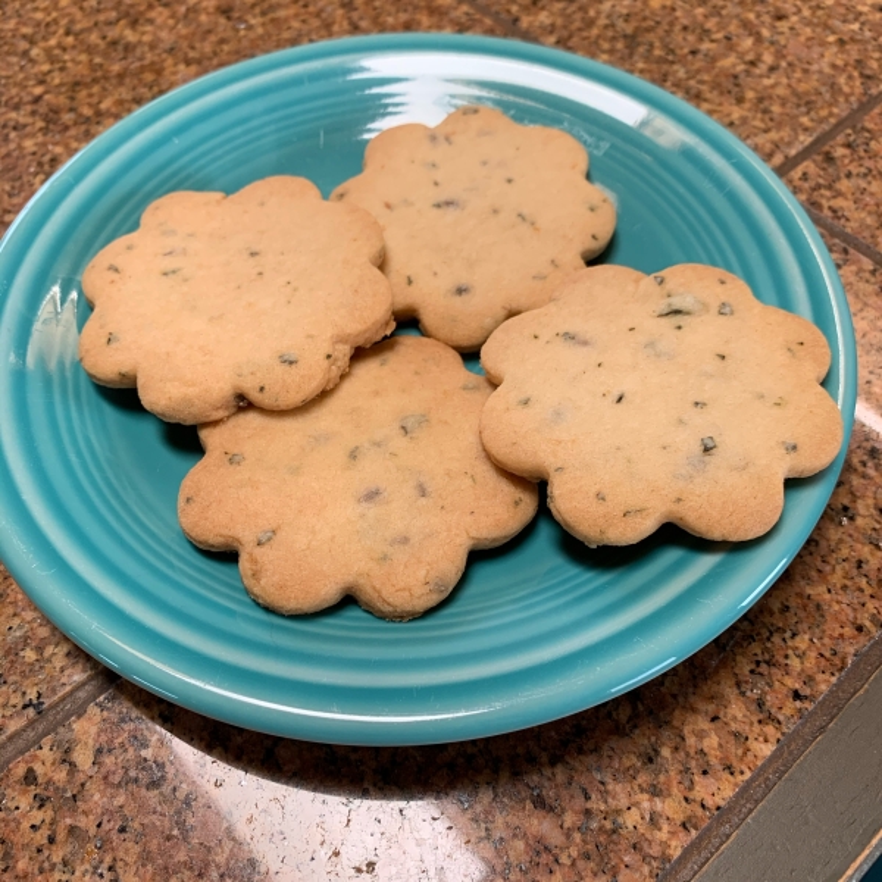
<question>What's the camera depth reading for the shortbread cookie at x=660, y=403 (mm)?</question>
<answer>270 millimeters.</answer>
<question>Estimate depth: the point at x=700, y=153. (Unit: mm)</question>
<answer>321 millimeters.</answer>
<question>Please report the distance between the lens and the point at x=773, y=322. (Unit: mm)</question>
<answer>281 millimeters.</answer>
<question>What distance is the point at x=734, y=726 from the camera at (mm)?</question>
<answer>269 millimeters.</answer>
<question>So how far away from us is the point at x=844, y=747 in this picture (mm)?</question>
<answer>266 millimeters.</answer>
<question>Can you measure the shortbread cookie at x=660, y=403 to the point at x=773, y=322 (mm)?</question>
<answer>34 millimeters.</answer>
